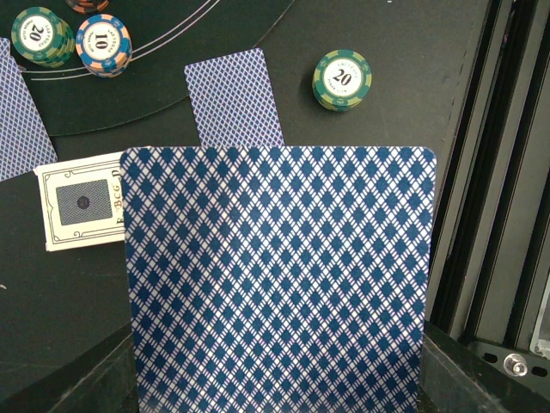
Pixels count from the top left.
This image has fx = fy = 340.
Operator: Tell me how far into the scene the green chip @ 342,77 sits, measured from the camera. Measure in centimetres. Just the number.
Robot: 23.4
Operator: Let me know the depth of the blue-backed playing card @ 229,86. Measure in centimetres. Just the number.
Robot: 25.8
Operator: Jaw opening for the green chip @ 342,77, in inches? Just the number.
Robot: 1.5
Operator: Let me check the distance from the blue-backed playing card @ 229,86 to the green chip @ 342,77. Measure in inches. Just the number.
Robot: 3.3
